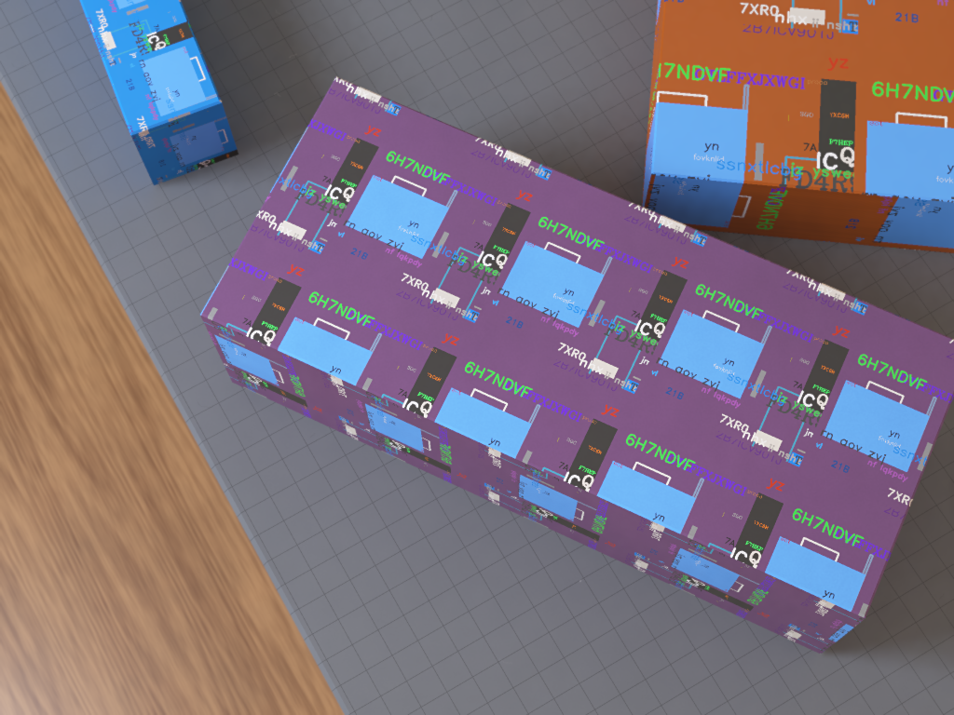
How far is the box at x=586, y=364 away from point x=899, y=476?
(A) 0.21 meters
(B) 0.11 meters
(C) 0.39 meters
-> B
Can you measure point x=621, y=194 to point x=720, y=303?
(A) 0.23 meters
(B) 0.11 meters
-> B
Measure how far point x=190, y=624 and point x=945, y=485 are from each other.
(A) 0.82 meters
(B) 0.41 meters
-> A
